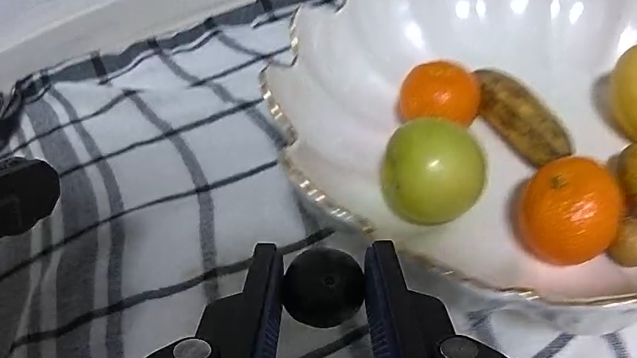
Input: Check whether the green fruit @ (432, 167) measures more than 10 centimetres from side to side. Format: JSON
Output: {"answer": false}
Input: The green fruit @ (432, 167) or the small dark round fruit @ (321, 293): which one is nearer the camera? Format: JSON
Output: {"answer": "small dark round fruit"}
Input: So how far away from us is the white scalloped bowl in this picture, in cm? Roughly is fine. Format: JSON
Output: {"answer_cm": 32}
